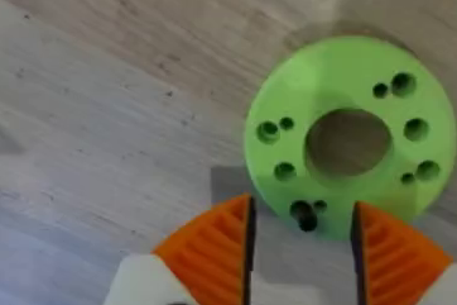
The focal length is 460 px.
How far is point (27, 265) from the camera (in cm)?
25.7
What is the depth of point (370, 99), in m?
0.19
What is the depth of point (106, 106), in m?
0.21
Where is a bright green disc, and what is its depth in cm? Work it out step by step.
Pixel: (344, 71)
Edge pixels: (246, 161), (452, 107)
Apparent span = √((452 − 246)² + (161 − 107)²) = 213 px
Real span ≈ 8.9 cm
Distance from the camera = focal length × real span / apparent span = 460 × 8.9 / 213 = 19.2 cm
